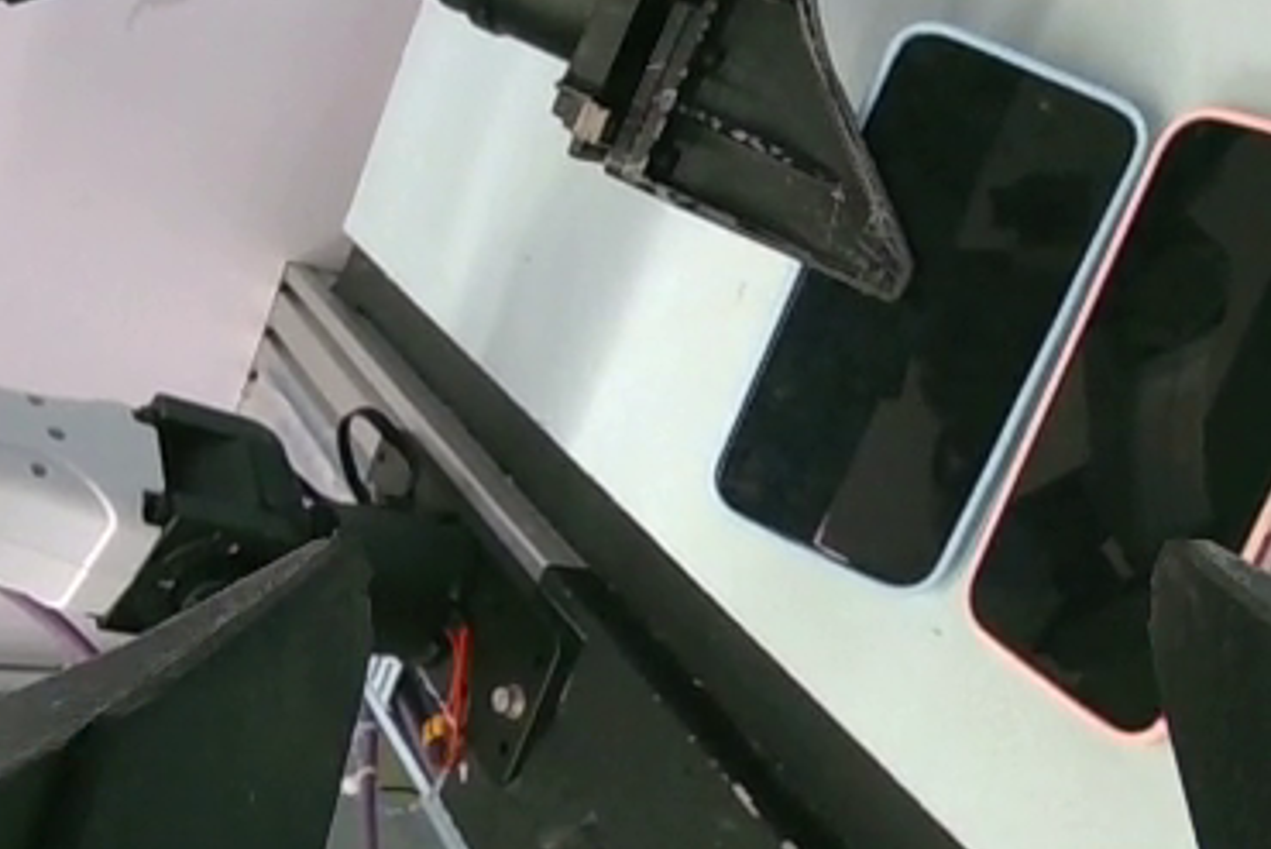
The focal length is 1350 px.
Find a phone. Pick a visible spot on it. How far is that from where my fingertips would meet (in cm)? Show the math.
Where the fingertips would meet: at (760, 564), depth ≈ 14.9 cm
Phone: at (881, 410), depth ≈ 40.4 cm
Forward = object depth - fingertip depth = 40.4 - 14.9 = 25.5 cm
Right of the fingertips ≈ 3.4 cm
Down from the fingertips ≈ -1.7 cm
Total distance = √(forward² + right² + down²) = √(25.5² + 3.4² + (-1.7)²) = 25.8 cm
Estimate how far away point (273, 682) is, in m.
0.120
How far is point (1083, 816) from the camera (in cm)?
34.0
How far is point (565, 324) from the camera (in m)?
0.571
